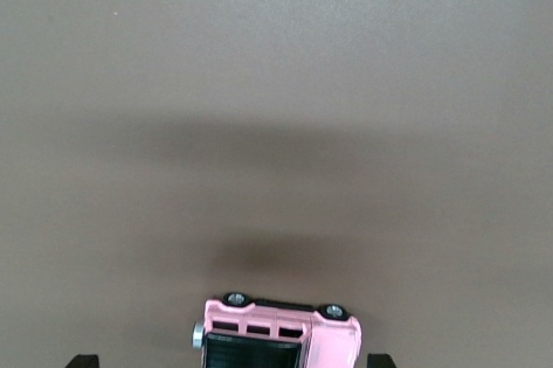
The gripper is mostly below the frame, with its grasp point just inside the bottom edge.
Determine whether the black roof at (234,359) is within 40 cm of the end-effector fingertips. Write 1 for yes and 0 for no.

1

how far is the pink jeep toy at (255,341) in front of gripper along the direction its pointing
A rough figure will do.

16 cm or so.

